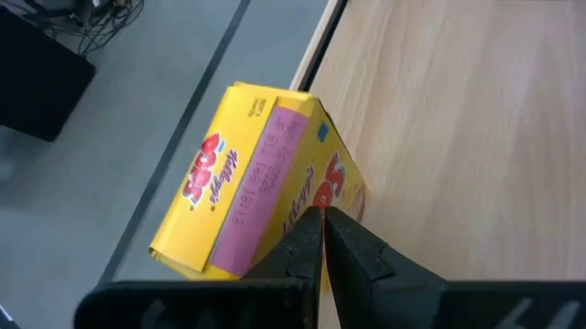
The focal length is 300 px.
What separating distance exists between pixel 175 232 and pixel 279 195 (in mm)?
37

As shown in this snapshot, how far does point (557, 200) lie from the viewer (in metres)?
0.164

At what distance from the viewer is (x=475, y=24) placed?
0.701 ft

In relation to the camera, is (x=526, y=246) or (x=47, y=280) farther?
(x=47, y=280)

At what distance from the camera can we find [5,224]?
5.802 feet

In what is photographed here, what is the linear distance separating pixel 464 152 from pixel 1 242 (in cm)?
243.8

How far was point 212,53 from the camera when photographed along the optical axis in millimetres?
1608

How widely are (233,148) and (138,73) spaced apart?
2.009 m

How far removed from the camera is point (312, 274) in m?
0.060

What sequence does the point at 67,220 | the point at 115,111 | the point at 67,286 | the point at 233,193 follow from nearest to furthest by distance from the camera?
the point at 233,193, the point at 67,286, the point at 67,220, the point at 115,111

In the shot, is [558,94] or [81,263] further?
[81,263]

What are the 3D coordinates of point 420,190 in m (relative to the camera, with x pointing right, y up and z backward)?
(0.081, -0.015, -0.192)

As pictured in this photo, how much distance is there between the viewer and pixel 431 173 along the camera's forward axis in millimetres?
193

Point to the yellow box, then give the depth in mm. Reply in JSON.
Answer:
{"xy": [246, 196], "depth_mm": 93}

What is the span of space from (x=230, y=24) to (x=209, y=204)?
1770mm

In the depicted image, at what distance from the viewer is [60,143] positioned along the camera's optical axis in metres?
1.839

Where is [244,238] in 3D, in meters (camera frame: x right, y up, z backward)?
(-0.016, -0.022, -0.089)

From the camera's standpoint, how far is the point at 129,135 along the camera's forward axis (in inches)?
64.12
